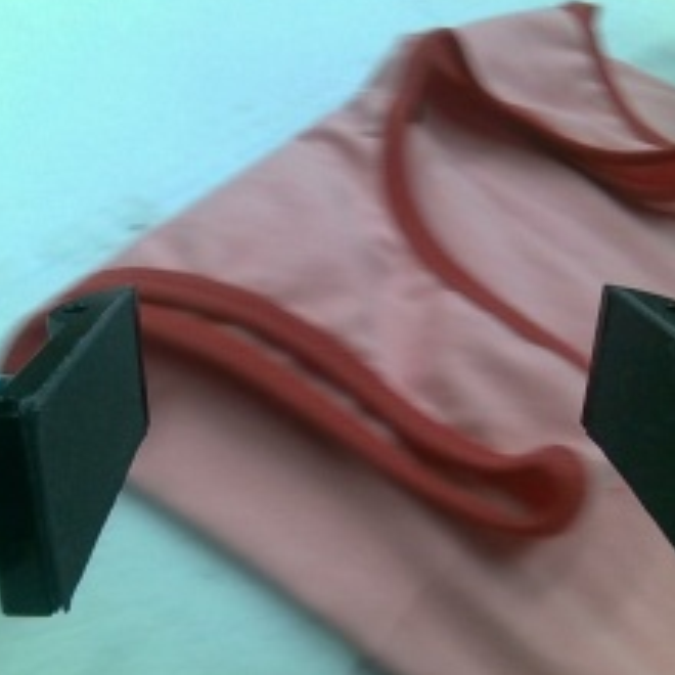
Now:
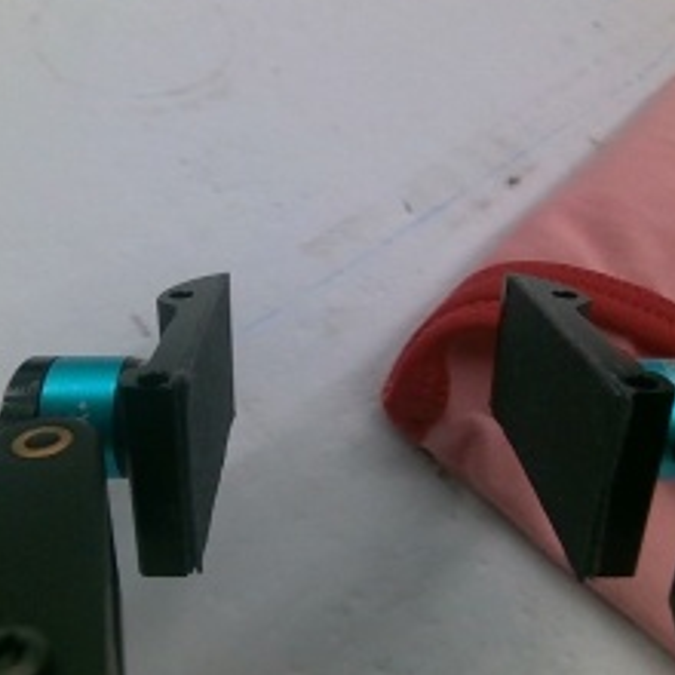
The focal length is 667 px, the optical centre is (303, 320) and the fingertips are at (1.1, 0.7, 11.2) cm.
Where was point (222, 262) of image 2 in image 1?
out of view
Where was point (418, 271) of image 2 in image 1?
[37, 299]
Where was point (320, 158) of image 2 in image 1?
out of view
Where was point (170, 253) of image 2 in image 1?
out of view
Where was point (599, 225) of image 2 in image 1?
[177, 239]
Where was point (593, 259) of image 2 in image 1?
[164, 261]
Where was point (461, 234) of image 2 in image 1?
[80, 269]
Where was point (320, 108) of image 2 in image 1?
out of view
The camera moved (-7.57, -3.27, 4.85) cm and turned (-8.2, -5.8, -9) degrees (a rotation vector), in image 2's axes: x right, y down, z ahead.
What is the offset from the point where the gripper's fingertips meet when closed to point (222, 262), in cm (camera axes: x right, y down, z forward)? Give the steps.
Same point in image 1: out of view, so can't triangulate
Depth: about 13.5 cm
Right of the camera = (x - centre x) * depth / focal length = (222 - 303) * 13.5 / 667 = -1.6 cm
Down from the camera = (y - centre y) * depth / focal length = (262 - 320) * 13.5 / 667 = -1.2 cm
From the fingertips = (right, down, depth) - fingertips = (-1.6, -1.2, 13.5) - (1.1, 0.7, 11.2) = (-2.7, -1.9, 2.3) cm
Is that point where the fingertips would close? no
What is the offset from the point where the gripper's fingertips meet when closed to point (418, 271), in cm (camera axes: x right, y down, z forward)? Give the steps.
Same point in image 1: (37, 299)
Lens distortion: small
Corrected for the turn = (37, 299) rotated by (8.2, 5.8, 9) degrees = (122, 169)
Shift in x = 122 - 418 = -296 px
Pixels from centre = 122 - 303 = -181 px
Depth = (focal length * move right - pixels from centre * move ahead) / shift = (667 * (-7.57) - (-181) * 4.85) / (-296) = (-5049.19 - (-877.85)) / (-296) = -4171.34 / (-296) = 14.1 cm
Right of the camera = (x - centre x) * depth / focal length = (418 - 303) * 14.1 / 667 = 2.4 cm
Down from the camera = (y - centre y) * depth / focal length = (271 - 320) * 14.1 / 667 = -1.0 cm
From the fingertips = (right, down, depth) - fingertips = (2.4, -1.0, 14.1) - (1.1, 0.7, 11.2) = (1.3, -1.7, 2.9) cm
Is that point where the fingertips would close? no
